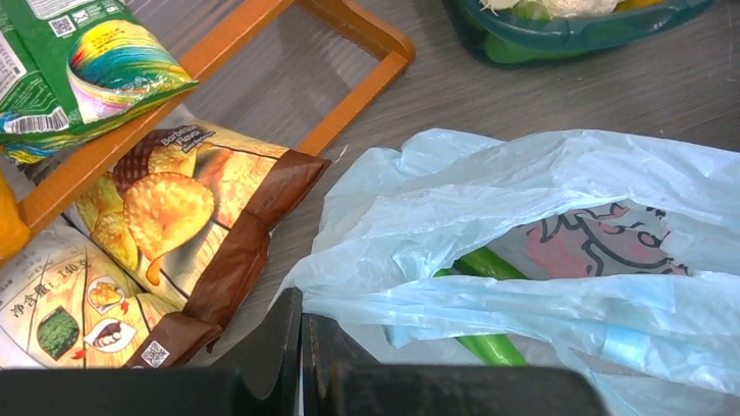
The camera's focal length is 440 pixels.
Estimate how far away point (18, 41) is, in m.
0.257
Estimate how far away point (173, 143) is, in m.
0.337
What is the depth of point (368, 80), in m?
0.429
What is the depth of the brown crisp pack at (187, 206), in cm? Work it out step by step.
Real size ≈ 14.0 cm
Opposite edges: (139, 281), (235, 132)
Size in the image = √((235 − 139)² + (281 − 132)²) = 177 px
Distance = focal length × real size / size in the image = 440 × 14.0 / 177 = 34.8 cm
